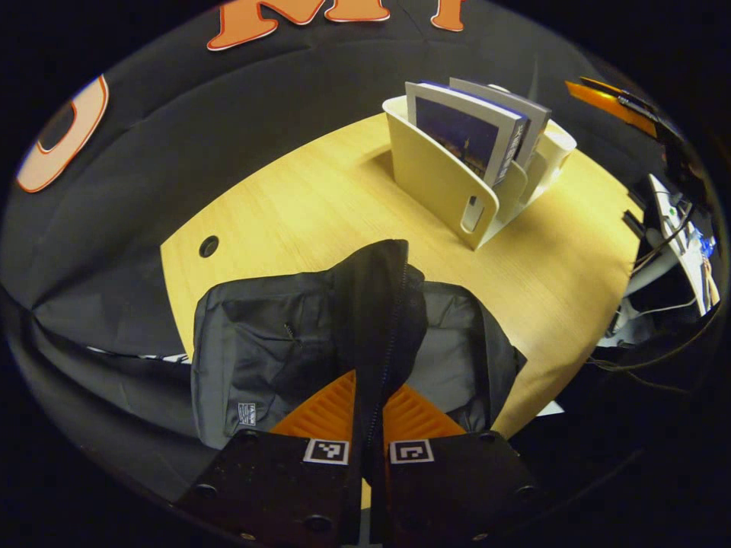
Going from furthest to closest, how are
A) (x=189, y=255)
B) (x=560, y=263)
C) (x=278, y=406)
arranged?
(x=189, y=255), (x=560, y=263), (x=278, y=406)

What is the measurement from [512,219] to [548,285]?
156mm

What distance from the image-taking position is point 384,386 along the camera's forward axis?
4.21 inches

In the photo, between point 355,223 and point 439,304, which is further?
point 355,223

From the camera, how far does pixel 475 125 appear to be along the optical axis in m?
0.221

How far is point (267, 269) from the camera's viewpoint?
42.3cm

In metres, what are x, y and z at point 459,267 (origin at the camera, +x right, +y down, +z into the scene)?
(0.153, -0.012, 0.375)

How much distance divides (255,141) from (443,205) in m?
0.446

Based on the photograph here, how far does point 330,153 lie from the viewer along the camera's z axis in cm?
53.1

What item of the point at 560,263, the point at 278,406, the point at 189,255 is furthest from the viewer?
the point at 189,255

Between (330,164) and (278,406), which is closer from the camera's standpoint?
(278,406)

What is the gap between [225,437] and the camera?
22.3 cm

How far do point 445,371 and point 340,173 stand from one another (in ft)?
1.570

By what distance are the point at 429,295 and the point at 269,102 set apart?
53.0 centimetres

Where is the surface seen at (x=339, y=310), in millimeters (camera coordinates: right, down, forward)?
(-36, 58, 332)

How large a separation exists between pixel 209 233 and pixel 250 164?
218 millimetres

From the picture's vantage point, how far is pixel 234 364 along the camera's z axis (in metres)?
0.287

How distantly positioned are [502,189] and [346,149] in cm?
38.9

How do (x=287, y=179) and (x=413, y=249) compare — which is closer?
(x=413, y=249)

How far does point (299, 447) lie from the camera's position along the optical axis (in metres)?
0.060

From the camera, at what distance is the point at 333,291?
0.351m

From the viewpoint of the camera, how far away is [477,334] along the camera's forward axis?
29.9 centimetres

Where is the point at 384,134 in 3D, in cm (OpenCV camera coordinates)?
(5.1, -41.2, 53.6)
